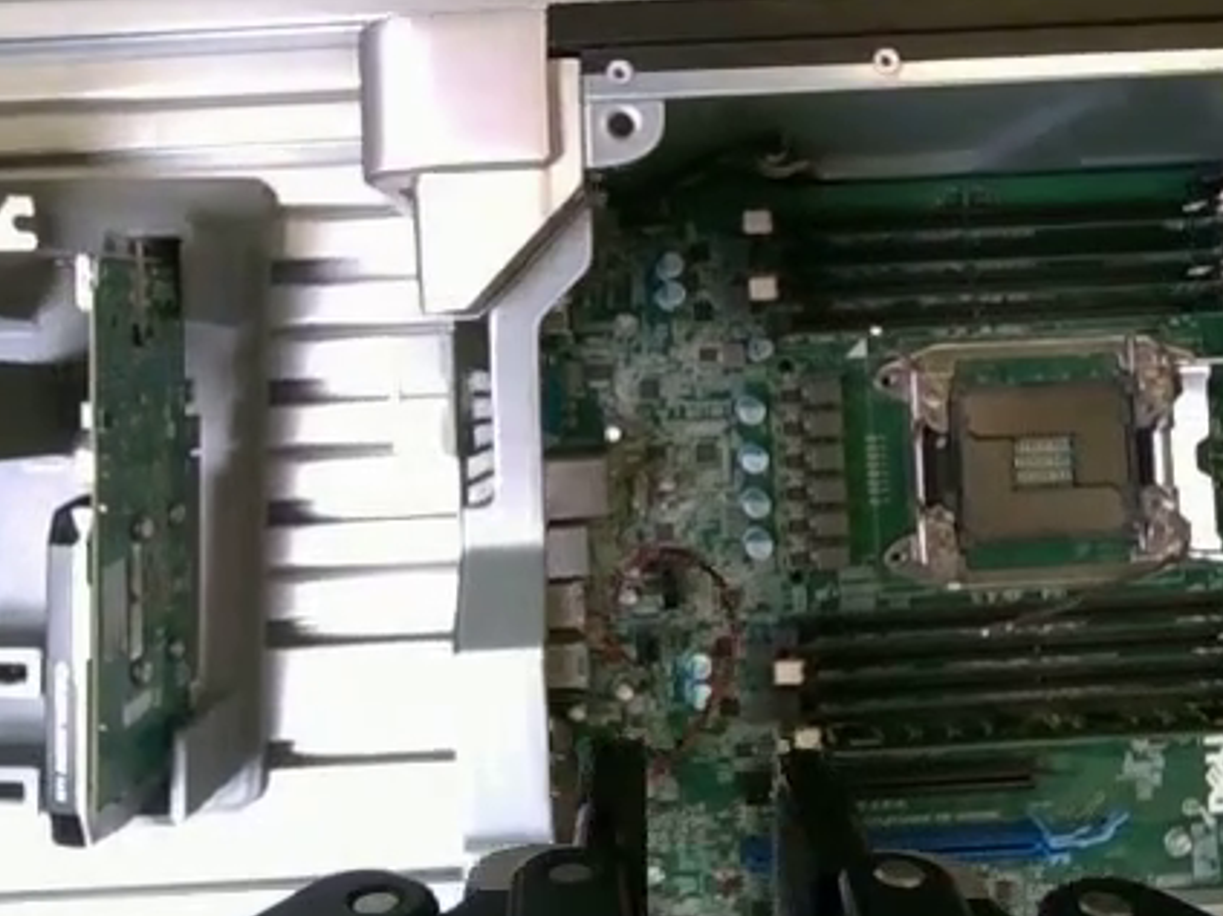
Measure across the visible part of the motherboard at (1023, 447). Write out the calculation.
Real span ≈ 22.7 cm
Edge pixels: (1016, 176), (1035, 904)
Apparent span = √((1035 − 1016)² + (904 − 176)²) = 728 px
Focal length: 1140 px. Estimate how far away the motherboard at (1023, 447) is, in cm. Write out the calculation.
Depth = focal length × real span / apparent span = 1140 × 22.7 / 728 = 35.5 cm
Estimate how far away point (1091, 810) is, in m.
0.351
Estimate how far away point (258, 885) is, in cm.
36.9
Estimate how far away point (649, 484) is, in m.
0.356
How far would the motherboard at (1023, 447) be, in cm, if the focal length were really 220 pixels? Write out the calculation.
Depth = focal length × real span / apparent span = 220 × 22.7 / 728 = 6.9 cm
